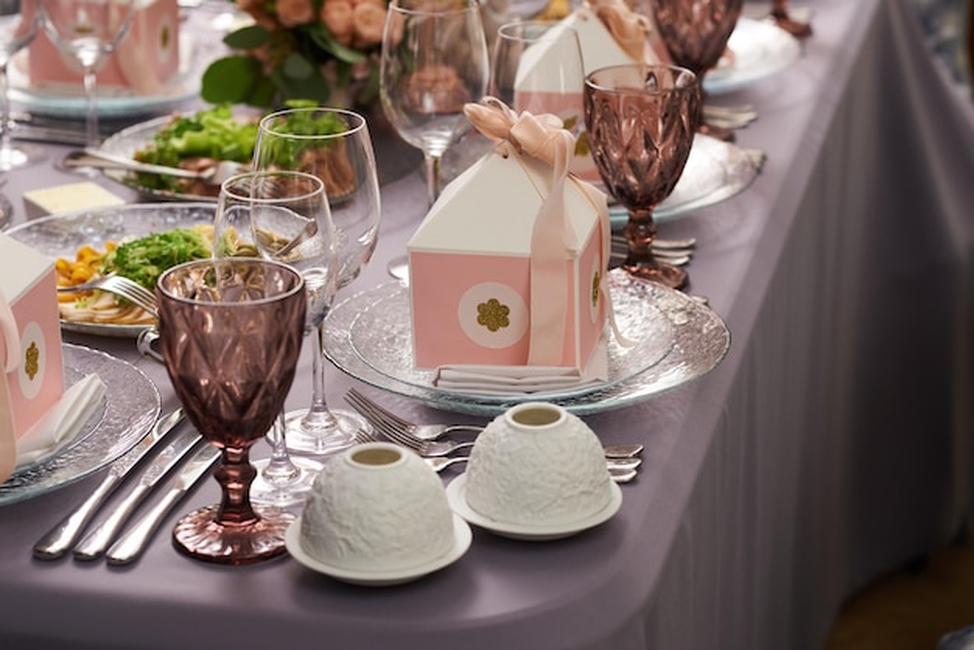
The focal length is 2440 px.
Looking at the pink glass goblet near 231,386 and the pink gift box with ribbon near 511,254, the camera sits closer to the pink glass goblet.
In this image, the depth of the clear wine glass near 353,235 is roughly 1.63 m.
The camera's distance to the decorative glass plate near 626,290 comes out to 1.82 m.
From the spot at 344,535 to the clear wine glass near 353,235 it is 0.27 m.
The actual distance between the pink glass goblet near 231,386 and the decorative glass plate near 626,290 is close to 0.46 m.
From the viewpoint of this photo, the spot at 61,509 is 1.54 m away.
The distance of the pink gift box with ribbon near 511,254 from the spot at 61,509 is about 0.35 m.
